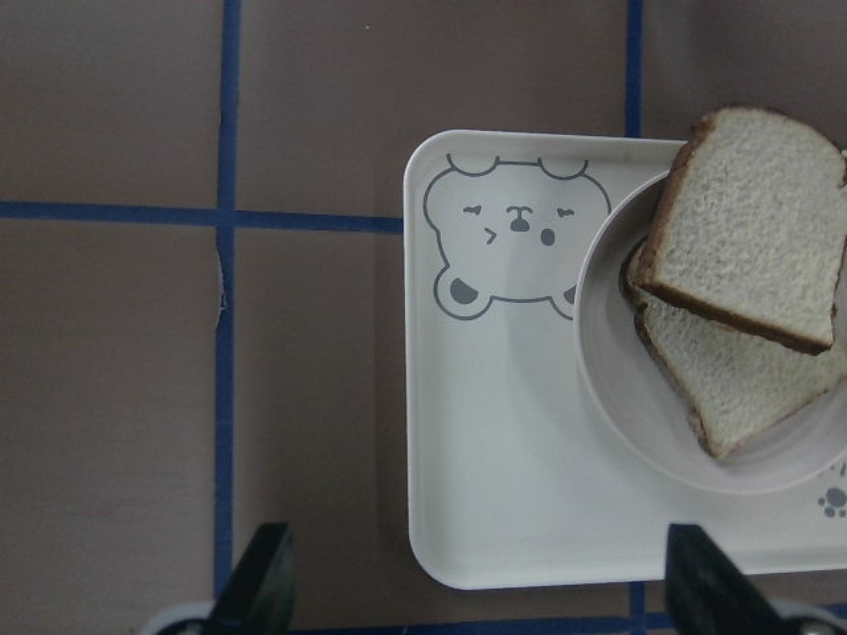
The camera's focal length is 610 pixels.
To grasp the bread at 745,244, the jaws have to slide right.
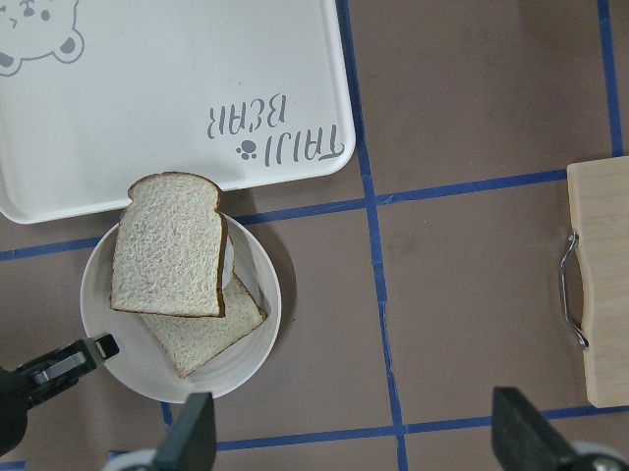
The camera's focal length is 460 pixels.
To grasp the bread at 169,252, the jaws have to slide left.
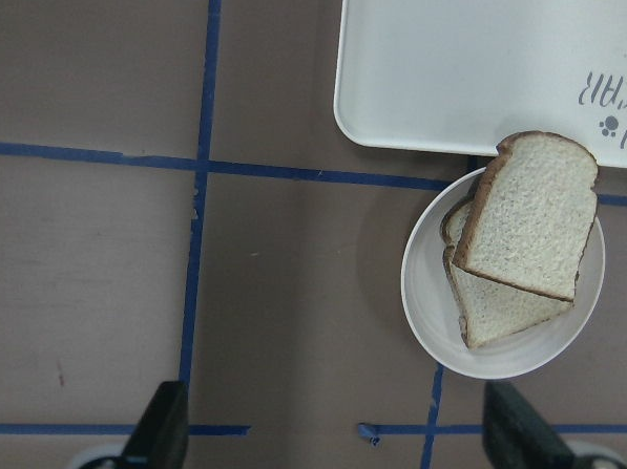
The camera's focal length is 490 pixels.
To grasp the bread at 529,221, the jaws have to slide right.
